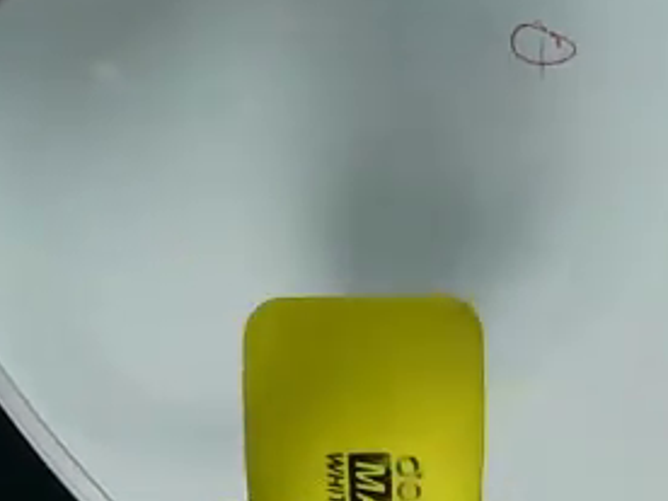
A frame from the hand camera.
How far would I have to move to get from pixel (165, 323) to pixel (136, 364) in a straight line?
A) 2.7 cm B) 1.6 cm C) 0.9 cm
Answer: A) 2.7 cm
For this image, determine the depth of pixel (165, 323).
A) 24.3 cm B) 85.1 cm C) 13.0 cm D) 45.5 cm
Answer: A) 24.3 cm
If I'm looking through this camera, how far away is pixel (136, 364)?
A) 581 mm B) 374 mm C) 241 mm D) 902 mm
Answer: C) 241 mm
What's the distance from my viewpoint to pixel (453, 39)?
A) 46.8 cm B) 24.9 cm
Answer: B) 24.9 cm
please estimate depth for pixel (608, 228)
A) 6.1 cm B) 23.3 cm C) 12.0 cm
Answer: B) 23.3 cm
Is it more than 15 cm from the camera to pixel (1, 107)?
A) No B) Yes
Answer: B) Yes
